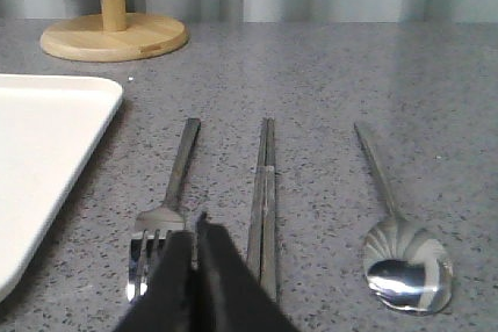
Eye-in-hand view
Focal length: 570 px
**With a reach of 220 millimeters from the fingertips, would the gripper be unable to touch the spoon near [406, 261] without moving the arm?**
No

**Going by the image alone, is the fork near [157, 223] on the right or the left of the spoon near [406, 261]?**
left

